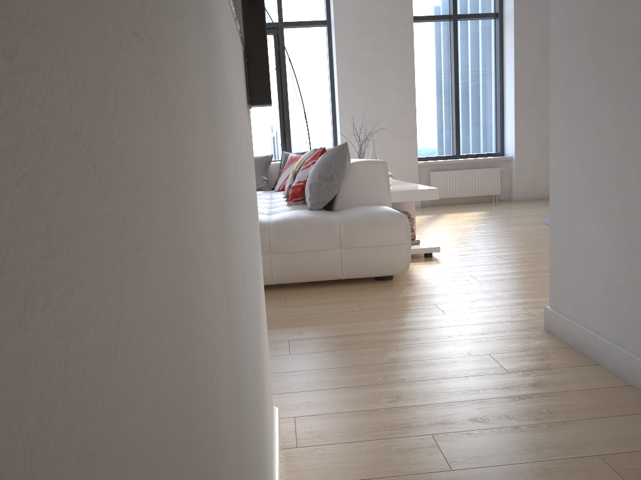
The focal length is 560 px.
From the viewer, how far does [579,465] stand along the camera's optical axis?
4.43ft

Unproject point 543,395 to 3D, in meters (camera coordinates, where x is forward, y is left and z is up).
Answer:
(1.74, -0.70, -0.49)

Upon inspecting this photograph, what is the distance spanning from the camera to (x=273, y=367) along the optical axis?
6.88 feet

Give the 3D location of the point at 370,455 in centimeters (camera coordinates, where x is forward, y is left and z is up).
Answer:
(145, -13, -57)

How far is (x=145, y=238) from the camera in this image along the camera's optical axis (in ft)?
0.73

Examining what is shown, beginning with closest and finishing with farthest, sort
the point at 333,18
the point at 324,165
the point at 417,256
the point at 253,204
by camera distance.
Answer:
the point at 253,204, the point at 324,165, the point at 417,256, the point at 333,18

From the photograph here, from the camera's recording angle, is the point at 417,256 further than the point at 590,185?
Yes

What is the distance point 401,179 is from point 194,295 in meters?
7.05

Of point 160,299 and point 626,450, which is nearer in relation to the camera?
point 160,299

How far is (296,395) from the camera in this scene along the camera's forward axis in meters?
1.84

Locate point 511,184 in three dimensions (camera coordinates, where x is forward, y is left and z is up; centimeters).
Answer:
(750, -258, 76)

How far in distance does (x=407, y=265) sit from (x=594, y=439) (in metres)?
1.88

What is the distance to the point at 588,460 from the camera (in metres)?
1.37

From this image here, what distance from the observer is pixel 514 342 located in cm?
221

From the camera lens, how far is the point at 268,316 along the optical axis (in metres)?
2.78

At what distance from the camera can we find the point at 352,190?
12.2ft

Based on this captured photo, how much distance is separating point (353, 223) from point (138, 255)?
120 inches

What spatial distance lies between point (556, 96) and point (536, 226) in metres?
3.23

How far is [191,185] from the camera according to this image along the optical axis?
355 millimetres

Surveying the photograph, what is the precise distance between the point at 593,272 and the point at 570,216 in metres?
0.24

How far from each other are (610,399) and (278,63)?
6446mm

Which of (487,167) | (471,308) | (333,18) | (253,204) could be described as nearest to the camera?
(253,204)

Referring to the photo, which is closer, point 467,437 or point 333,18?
point 467,437
